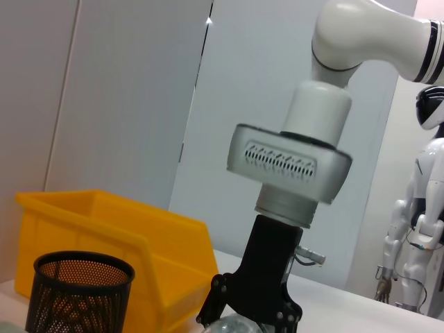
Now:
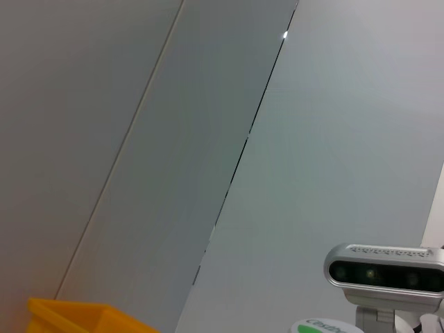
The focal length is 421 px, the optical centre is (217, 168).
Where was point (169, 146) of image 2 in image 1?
[127, 21]
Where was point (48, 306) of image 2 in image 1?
[38, 198]
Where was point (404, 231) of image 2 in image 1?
[378, 79]
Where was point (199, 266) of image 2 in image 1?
[182, 144]
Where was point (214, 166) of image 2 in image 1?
[180, 39]
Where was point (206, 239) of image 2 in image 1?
[185, 117]
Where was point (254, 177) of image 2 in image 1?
[225, 45]
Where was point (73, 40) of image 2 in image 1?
out of view
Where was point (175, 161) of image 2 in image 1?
[137, 39]
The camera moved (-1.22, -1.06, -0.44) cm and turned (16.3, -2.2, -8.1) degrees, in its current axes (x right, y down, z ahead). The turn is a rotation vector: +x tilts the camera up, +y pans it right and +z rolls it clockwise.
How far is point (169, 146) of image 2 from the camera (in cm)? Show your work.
Match in image 1: (127, 21)
Lens distortion: small
Without the rotation = (127, 21) rotated by (-16.3, 2.2, 8.1) degrees = (161, 137)
Parallax in y = 137 - 146 = -9 px, too small to triangulate
Estimated depth ≈ 69.6 cm
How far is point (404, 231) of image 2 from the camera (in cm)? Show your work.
Match in image 1: (378, 79)
Lens distortion: small
Without the rotation = (378, 79) rotated by (-16.3, 2.2, 8.1) degrees = (397, 224)
Parallax in x = 397 - 404 = -7 px, too small to triangulate
Estimated depth ≈ 82.1 cm
